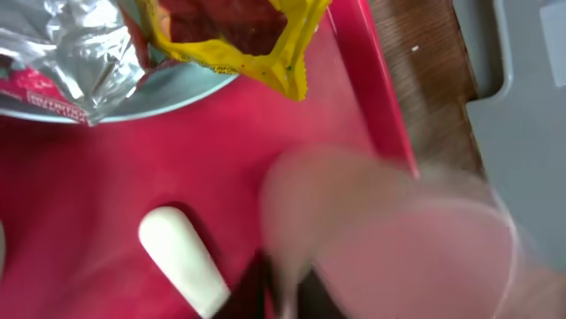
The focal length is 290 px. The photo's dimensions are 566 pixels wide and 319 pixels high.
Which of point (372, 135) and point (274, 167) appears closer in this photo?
point (274, 167)

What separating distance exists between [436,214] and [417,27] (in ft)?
0.436

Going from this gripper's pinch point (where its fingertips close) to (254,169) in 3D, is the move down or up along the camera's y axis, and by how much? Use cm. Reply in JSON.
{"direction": "up", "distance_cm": 2.9}

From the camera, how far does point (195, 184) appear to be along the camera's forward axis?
0.140 metres

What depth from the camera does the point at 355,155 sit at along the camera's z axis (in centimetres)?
17.5

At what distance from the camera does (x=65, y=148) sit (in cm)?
11.8

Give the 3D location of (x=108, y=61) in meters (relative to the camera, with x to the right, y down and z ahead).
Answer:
(-0.054, -0.031, 0.088)

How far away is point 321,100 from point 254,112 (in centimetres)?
4.1

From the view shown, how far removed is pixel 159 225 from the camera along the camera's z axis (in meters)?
0.129

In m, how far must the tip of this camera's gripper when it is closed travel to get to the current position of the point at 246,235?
0.061

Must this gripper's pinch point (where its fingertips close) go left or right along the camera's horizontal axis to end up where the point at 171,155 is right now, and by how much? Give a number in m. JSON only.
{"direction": "left", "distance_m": 0.052}

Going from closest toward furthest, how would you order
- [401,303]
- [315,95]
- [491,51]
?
[315,95] → [491,51] → [401,303]

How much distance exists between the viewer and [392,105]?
165 mm

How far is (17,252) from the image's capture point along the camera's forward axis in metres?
0.115

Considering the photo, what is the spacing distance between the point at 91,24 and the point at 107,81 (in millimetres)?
16

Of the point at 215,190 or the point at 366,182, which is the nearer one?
the point at 215,190

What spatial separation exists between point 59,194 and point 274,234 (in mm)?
100

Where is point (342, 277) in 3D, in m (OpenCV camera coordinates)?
(0.037, 0.074, 0.181)

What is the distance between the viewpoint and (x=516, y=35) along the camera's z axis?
0.539 feet

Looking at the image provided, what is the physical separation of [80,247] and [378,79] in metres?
0.169

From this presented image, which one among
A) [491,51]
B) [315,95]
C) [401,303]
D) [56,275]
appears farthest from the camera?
[401,303]

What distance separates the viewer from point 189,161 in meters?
0.138

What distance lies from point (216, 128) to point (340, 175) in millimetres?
79

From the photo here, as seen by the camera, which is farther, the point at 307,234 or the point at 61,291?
the point at 307,234

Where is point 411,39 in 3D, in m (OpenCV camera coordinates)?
(0.085, -0.080, 0.189)

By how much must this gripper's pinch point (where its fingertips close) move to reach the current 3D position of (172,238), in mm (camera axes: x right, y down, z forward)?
(-50, 2, 36)

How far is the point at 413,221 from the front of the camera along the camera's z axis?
0.663 ft
